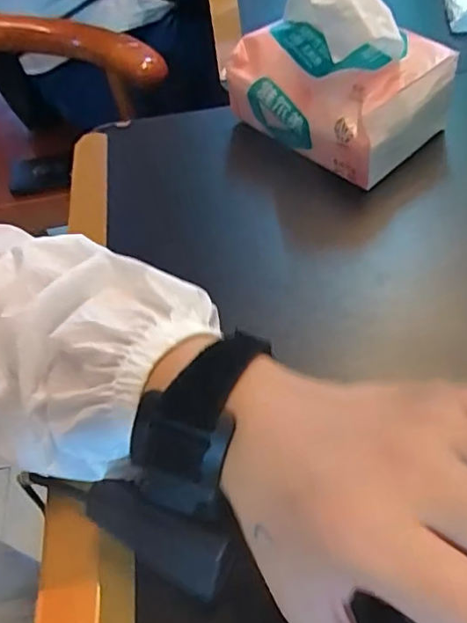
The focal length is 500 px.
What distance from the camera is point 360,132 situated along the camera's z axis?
0.35 metres

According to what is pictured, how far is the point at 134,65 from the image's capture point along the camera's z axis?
0.74 meters

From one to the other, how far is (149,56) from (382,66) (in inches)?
17.66

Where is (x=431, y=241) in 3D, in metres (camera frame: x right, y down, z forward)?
(0.130, -0.039, 0.323)

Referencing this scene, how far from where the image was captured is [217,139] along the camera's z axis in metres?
0.44

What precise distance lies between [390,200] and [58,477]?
0.906 ft

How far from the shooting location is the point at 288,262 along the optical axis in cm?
34.0

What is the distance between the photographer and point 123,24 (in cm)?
89.7

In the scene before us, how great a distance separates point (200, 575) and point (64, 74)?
87.3cm

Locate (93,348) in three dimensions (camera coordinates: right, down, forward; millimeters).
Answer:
(-55, 20, 221)

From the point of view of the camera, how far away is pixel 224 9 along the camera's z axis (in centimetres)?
77.1

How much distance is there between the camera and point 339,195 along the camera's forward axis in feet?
1.23

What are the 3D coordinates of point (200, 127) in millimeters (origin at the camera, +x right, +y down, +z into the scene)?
(-17, -131, 452)

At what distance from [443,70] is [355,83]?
6.1 centimetres

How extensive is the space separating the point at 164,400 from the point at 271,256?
7.02 inches

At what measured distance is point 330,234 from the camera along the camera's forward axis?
35.2 cm

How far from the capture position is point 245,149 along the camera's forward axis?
16.68 inches

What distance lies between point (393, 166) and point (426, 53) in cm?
6.6
